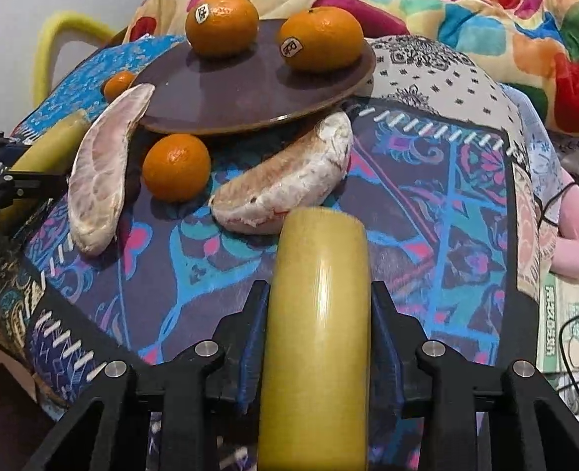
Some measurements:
Input: which one closer to camera, the spot at (296, 433) or the spot at (248, 70)? Tell me briefly.
Output: Should be the spot at (296, 433).
Input: Which is the more faraway one, the spot at (77, 162) or the spot at (391, 290)? Answer in a sentence.
Output: The spot at (77, 162) is further.
Input: If I'm looking through this camera, how far away is the spot at (163, 375)? No need to be exact. Tell me briefly.
Output: About 7 cm.
